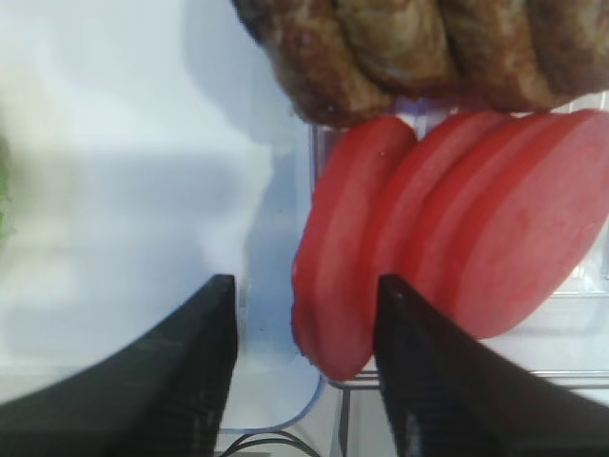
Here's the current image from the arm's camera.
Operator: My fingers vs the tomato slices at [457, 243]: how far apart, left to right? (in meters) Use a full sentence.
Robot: In the left-right direction, the tomato slices at [457, 243] is displaced from the claw by 0.043 m to the right.
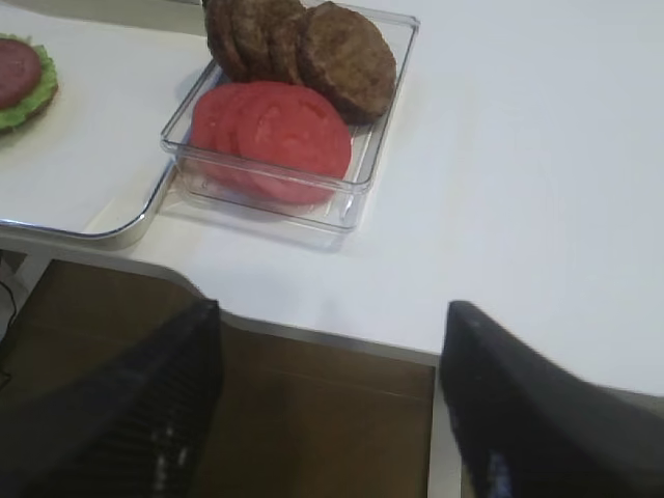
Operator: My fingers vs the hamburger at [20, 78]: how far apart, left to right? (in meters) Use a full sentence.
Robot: In the left-right direction, the hamburger at [20, 78] is displaced from the claw by 0.219 m to the left.
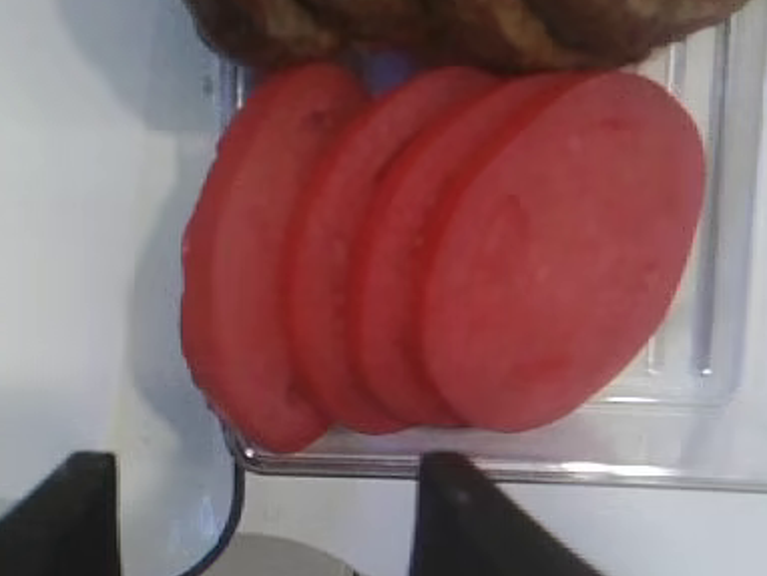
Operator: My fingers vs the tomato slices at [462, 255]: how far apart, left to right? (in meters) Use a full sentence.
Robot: In the left-right direction, the tomato slices at [462, 255] is displaced from the claw by 0.040 m to the right.
